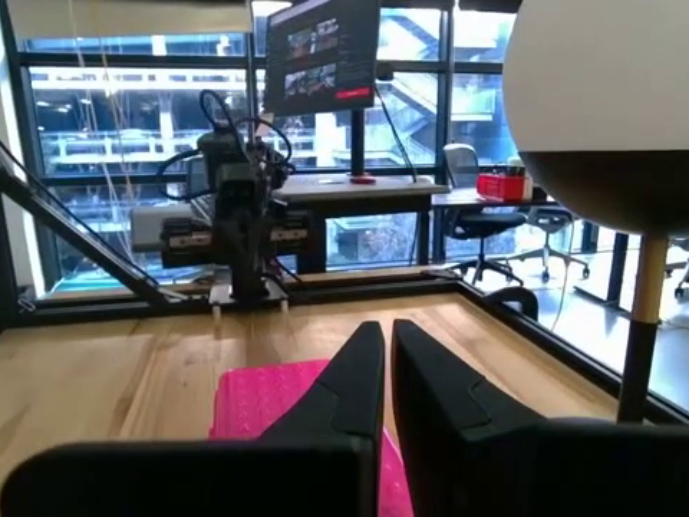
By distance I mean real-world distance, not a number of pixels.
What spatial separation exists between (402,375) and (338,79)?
123.0cm

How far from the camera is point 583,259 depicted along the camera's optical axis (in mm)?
3980

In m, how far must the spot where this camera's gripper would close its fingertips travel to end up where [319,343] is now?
0.53

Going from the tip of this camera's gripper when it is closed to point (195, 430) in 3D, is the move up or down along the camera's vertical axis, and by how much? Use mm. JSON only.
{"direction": "down", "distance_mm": 145}

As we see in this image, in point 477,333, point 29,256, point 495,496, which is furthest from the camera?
point 29,256

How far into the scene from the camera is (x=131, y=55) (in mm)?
3236

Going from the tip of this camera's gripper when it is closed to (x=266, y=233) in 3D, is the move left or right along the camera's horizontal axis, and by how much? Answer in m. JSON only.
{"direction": "left", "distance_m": 0.110}

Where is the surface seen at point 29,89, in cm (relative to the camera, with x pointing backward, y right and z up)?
(-315.3, -217.5, 116.2)

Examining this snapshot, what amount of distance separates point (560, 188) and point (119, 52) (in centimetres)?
367.6

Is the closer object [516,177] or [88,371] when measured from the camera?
[88,371]

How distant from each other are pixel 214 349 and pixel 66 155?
3.37m

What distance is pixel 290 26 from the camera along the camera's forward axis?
4.498ft

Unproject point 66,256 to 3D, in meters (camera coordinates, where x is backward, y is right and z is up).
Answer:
(-3.466, -2.102, 0.015)

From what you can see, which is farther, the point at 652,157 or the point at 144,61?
the point at 144,61

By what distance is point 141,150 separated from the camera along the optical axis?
3395 millimetres

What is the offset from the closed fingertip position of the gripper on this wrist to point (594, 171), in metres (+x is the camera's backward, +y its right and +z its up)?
(-0.141, 0.125, 0.066)

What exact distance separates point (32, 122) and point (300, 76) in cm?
281.5

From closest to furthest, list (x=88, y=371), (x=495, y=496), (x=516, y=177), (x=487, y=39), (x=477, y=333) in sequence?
1. (x=495, y=496)
2. (x=88, y=371)
3. (x=477, y=333)
4. (x=516, y=177)
5. (x=487, y=39)

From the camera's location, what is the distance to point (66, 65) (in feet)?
10.39

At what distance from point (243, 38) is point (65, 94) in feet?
4.30

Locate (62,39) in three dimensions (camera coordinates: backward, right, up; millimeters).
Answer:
(-3115, -1922, 1488)

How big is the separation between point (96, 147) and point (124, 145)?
0.19m

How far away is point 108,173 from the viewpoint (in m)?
3.36

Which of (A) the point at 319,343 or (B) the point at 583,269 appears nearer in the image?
(A) the point at 319,343

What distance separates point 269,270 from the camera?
80.3 cm

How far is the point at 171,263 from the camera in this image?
936 millimetres

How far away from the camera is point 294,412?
0.06 meters
